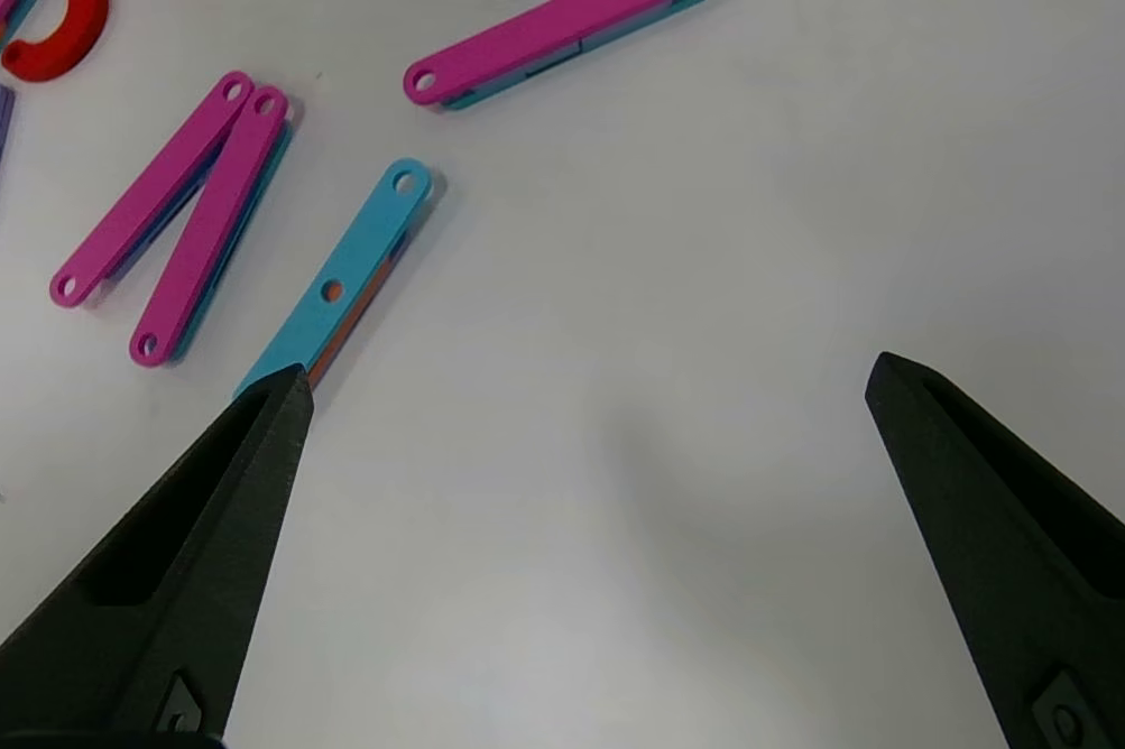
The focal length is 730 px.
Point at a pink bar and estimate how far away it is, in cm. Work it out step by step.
Pixel: (111, 239)
Endpoints: (58, 303), (248, 77)
Size in the image = √((248 - 58)² + (303 - 77)²) = 295 px
Physical size ≈ 12.8 cm
Depth = focal length · physical size / size in the image = 730 · 12.8 / 295 = 31.7 cm
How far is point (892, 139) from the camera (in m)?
0.245
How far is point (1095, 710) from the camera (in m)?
0.073
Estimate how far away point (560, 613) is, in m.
0.237
